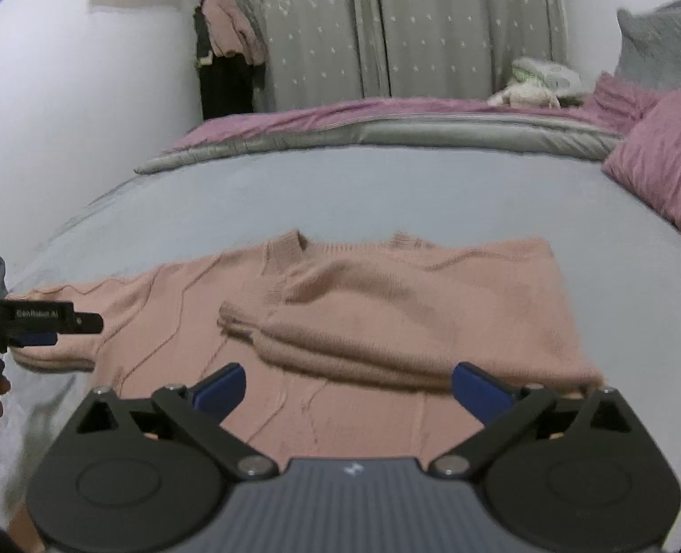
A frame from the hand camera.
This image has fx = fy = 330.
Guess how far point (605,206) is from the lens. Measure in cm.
about 44.3 cm
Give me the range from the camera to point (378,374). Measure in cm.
about 22.4 cm
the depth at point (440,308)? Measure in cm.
about 28.0 cm
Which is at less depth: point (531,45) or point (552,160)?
point (552,160)
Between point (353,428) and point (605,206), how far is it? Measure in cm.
about 57.0 cm
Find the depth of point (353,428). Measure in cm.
about 19.7 cm
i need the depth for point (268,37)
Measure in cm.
about 198.1 cm
